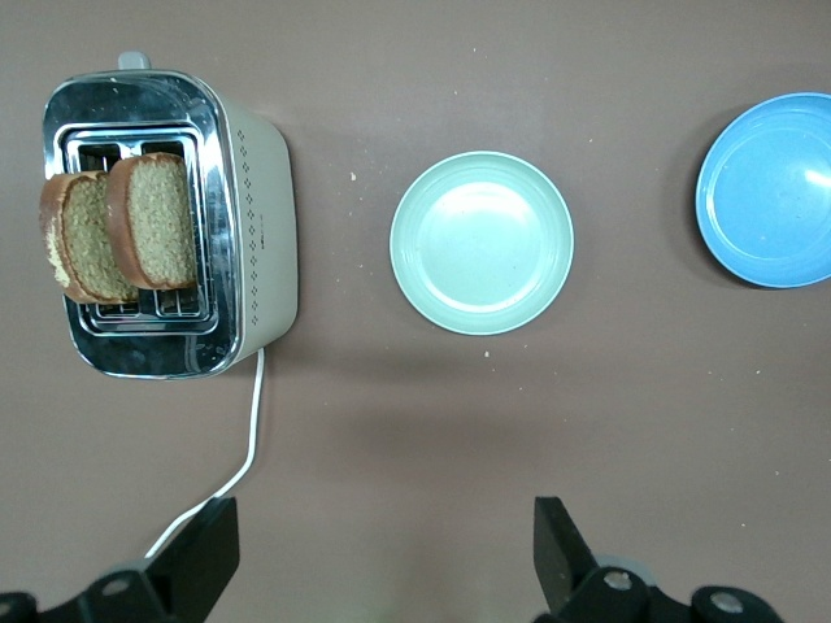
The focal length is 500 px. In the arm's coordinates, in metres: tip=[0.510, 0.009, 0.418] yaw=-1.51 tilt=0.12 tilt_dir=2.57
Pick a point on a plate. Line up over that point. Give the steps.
Plate: pixel (483, 234)
Where the gripper would land: (437, 303)
Error right in the image ≈ 0.052 m
Error up in the image ≈ 0.077 m
Image right, in the arm's axes = (cos(yaw), sin(yaw)) = (cos(-1.51), sin(-1.51)) = (0.061, -0.998)
Image up, in the arm's axes = (-sin(yaw), cos(yaw)) = (0.998, 0.061)
Move = error right × image right + error up × image up = 0.052 × (0.061, -0.998) + 0.077 × (0.998, 0.061) = (0.080, -0.047) m
Goal = tip + move = (0.510, 0.009) + (0.080, -0.047) = (0.590, -0.038) m
Length of the move = √(0.080² + (-0.047)²) = 0.093 m
Lined up before moving (within 0.02 m)? 0.093 ≥ 0.02, so no
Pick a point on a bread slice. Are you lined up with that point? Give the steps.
Bread slice: pixel (73, 207)
Where the gripper would land: (437, 303)
Error right in the image ≈ -0.262 m
Error up in the image ≈ 0.109 m
Image right, in the arm's axes = (cos(yaw), sin(yaw)) = (cos(-1.51), sin(-1.51)) = (0.061, -0.998)
Image up, in the arm's axes = (-sin(yaw), cos(yaw)) = (0.998, 0.061)
Move = error right × image right + error up × image up = -0.262 × (0.061, -0.998) + 0.109 × (0.998, 0.061) = (0.093, 0.268) m
Goal = tip + move = (0.510, 0.009) + (0.093, 0.268) = (0.603, 0.277) m
Length of the move = √(0.093² + 0.268²) = 0.284 m
Lined up (within 0.02 m)? 0.284 ≥ 0.02, so no
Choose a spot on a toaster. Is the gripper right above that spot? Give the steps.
Toaster: pixel (105, 117)
Where the gripper would land: (437, 303)
Error right in the image ≈ -0.251 m
Error up in the image ≈ 0.178 m
Image right, in the arm's axes = (cos(yaw), sin(yaw)) = (cos(-1.51), sin(-1.51)) = (0.061, -0.998)
Image up, in the arm's axes = (-sin(yaw), cos(yaw)) = (0.998, 0.061)
Move = error right × image right + error up × image up = -0.251 × (0.061, -0.998) + 0.178 × (0.998, 0.061) = (0.162, 0.261) m
Goal = tip + move = (0.510, 0.009) + (0.162, 0.261) = (0.672, 0.270) m
Length of the move = √(0.162² + 0.261²) = 0.307 m
Lined up (within 0.02 m)? 0.307 ≥ 0.02, so no
